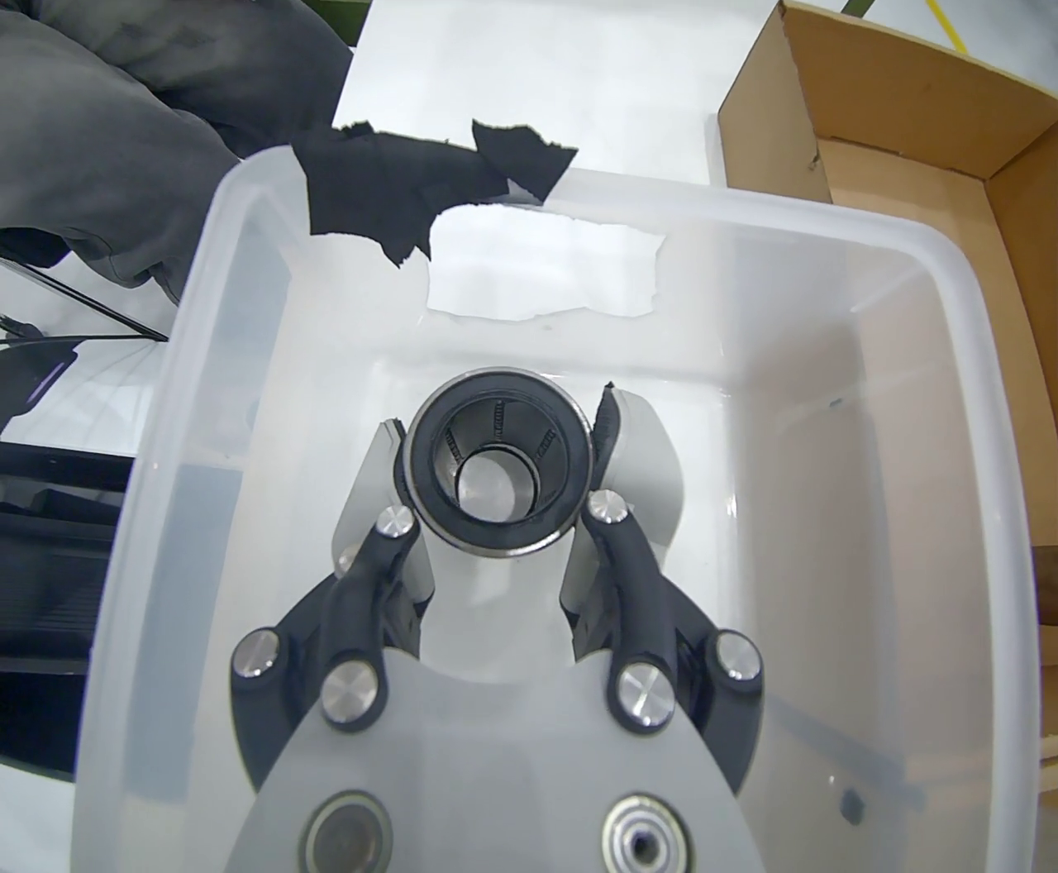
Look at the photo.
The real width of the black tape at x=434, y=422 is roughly 1.9 inches.
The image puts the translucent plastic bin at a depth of 5.3 inches.
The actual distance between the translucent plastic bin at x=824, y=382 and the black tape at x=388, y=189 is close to 6.1 inches.
